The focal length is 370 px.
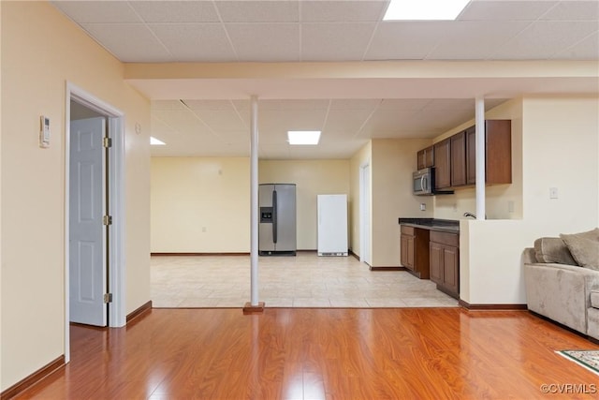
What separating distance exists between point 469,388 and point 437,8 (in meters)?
2.50

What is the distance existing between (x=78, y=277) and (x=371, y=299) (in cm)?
320

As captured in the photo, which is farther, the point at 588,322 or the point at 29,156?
the point at 588,322

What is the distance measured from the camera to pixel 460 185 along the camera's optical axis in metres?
5.02

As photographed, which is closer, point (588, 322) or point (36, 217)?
point (36, 217)

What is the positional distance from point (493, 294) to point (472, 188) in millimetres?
1730

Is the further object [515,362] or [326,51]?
[326,51]

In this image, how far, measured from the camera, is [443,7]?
8.46ft

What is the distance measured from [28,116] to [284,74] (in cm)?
209

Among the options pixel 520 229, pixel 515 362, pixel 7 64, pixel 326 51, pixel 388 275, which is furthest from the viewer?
pixel 388 275

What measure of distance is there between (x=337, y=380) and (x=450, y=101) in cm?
350

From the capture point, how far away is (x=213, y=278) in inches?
239

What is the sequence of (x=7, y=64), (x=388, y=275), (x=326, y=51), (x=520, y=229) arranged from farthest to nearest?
(x=388, y=275) > (x=520, y=229) > (x=326, y=51) > (x=7, y=64)

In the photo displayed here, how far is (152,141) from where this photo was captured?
278 inches

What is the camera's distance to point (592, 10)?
2609 mm

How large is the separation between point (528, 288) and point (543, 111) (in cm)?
189

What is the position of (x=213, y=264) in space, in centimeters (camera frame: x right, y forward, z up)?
(-175, 764, -132)

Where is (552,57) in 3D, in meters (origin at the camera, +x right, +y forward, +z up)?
(2.33, 3.44, 1.31)

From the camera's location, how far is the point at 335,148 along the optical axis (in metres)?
7.88

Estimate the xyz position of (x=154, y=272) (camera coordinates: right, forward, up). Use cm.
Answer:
(-261, 676, -130)

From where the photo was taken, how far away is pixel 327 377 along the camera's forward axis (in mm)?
2443

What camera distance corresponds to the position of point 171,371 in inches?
101

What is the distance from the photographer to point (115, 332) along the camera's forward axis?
3385 millimetres
